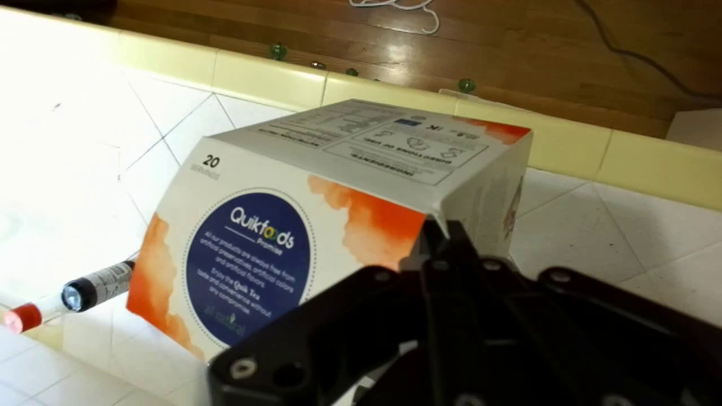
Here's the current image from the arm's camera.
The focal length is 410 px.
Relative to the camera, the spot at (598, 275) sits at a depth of 44 cm.
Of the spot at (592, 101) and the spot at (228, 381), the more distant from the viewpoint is the spot at (592, 101).
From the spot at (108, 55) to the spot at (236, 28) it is 101 cm.
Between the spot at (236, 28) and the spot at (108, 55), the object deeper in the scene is the spot at (236, 28).
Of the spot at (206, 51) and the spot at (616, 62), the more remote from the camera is the spot at (616, 62).
